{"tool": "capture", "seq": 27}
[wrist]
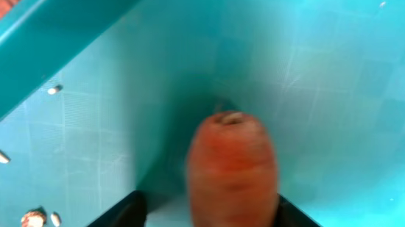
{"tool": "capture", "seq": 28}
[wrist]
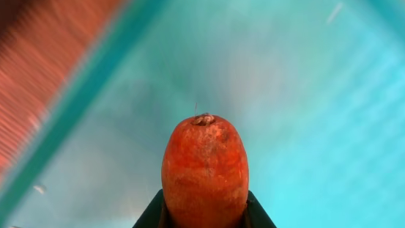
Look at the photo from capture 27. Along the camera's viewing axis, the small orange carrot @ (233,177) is 70mm out.
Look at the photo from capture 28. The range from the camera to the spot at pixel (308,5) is 139mm.
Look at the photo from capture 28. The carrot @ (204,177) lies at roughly 70mm from the camera.
